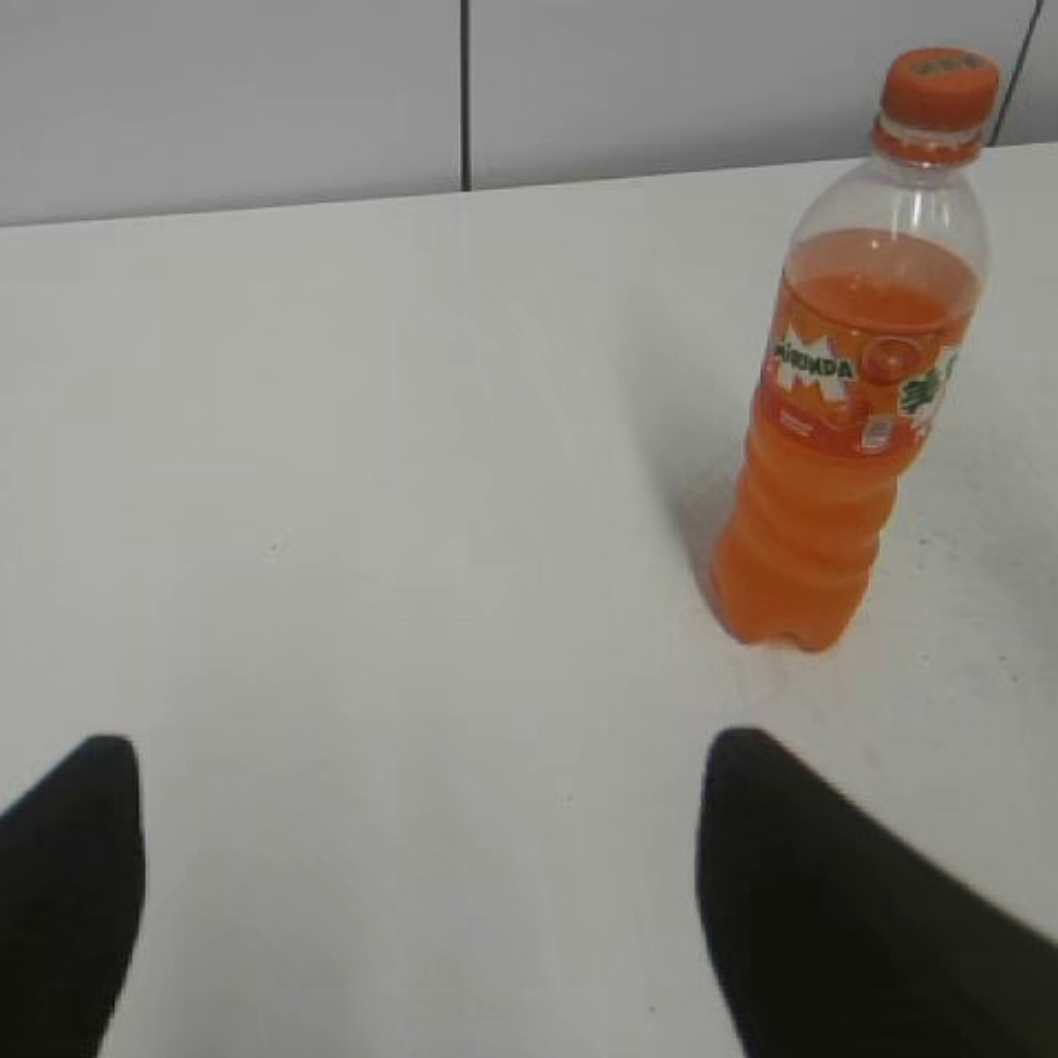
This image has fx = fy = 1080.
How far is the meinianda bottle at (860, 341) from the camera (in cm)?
39.5
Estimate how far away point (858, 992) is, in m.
0.08
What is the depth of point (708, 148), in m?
0.77
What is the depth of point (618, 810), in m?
0.40
